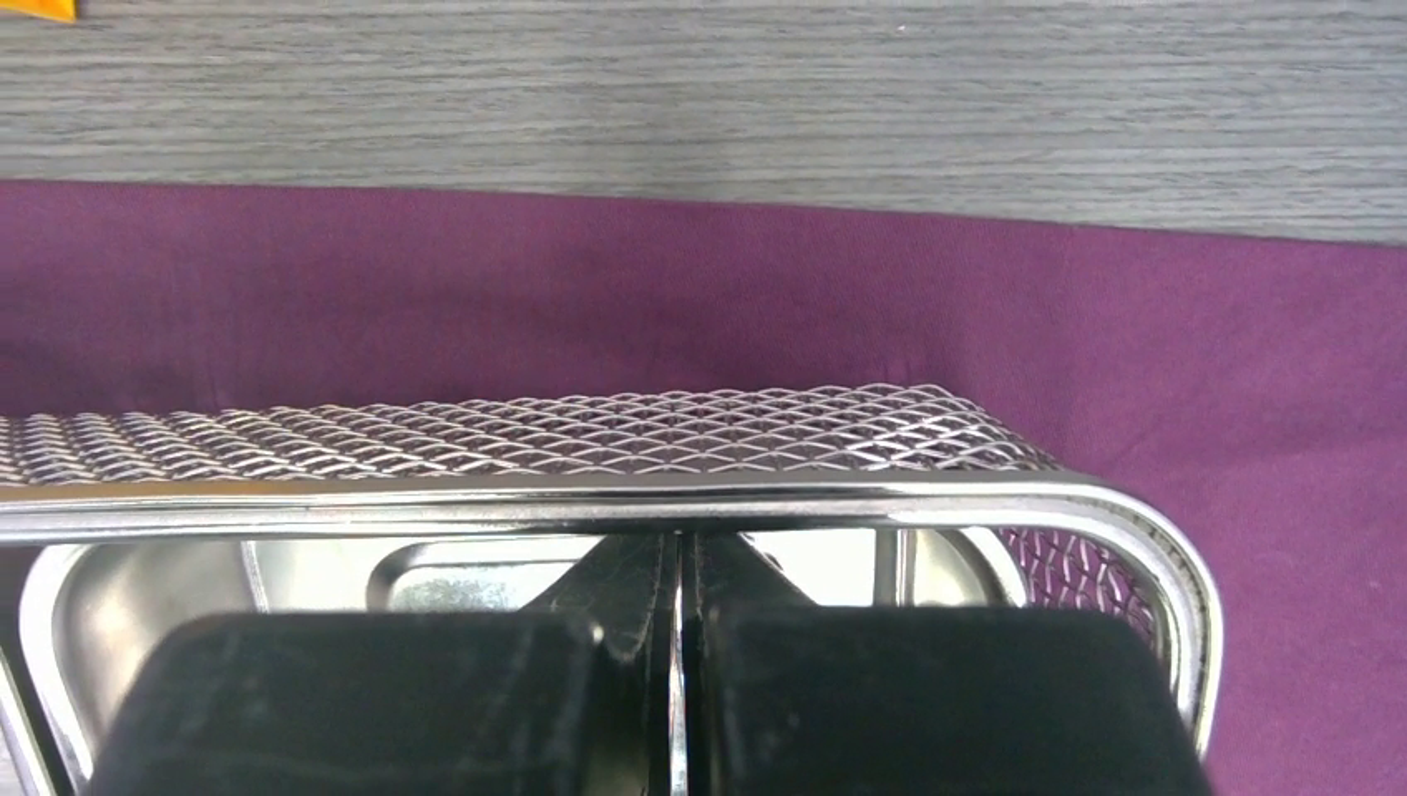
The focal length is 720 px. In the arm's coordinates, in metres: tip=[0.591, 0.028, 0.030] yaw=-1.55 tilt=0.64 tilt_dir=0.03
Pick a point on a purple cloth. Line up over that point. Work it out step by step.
Purple cloth: pixel (1188, 357)
Going straight down, the gripper lands at: (680, 481)
Error right in the picture ≈ 0.107 m
Error up in the picture ≈ 0.029 m
Picture right, in the arm's axes = (cos(yaw), sin(yaw)) = (cos(-1.55), sin(-1.55)) = (0.021, -1.000)
Picture up, in the arm's axes = (-sin(yaw), cos(yaw)) = (1.000, 0.021)
Move = error right × picture right + error up × picture up = 0.107 × (0.021, -1.000) + 0.029 × (1.000, 0.021) = (0.031, -0.106) m
Target = tip + move = (0.591, 0.028) + (0.031, -0.106) = (0.622, -0.078) m
Length of the move = √(0.031² + (-0.106)²) = 0.110 m
Lined up already (within 0.02 m)? 0.110 ≥ 0.02, so no
